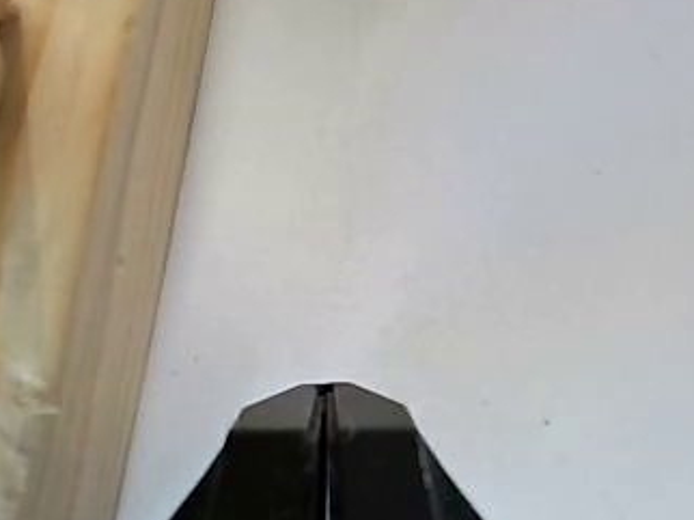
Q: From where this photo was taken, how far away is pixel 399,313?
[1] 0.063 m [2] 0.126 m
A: [2]
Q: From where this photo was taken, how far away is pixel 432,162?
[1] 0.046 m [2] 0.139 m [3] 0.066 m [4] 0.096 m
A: [2]
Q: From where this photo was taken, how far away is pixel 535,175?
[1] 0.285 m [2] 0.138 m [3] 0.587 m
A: [2]
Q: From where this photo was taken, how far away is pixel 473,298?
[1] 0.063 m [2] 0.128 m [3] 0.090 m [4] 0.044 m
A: [2]
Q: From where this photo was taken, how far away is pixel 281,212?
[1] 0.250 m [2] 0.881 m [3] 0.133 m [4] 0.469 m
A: [3]
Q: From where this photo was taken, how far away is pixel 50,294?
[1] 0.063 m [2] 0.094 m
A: [2]
